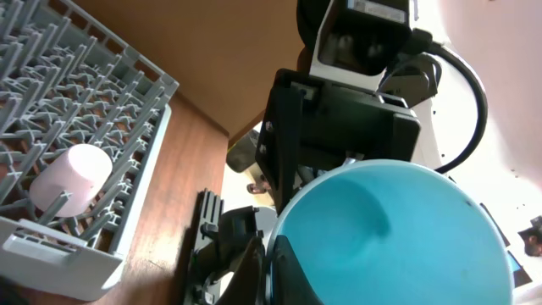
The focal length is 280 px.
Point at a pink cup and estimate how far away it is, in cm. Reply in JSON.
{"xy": [72, 179], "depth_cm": 34.0}
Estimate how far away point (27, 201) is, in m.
0.362
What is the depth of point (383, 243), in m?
0.144
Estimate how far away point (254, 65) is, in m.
0.789
